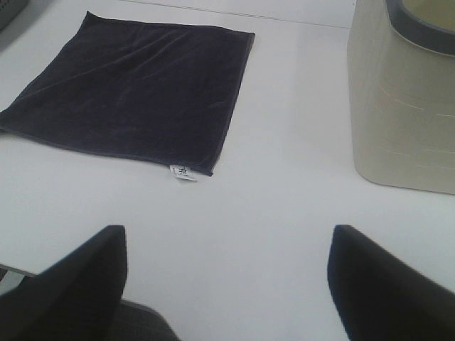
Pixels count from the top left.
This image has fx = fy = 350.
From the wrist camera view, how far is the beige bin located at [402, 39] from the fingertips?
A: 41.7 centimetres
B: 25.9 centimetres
B: 25.9 centimetres
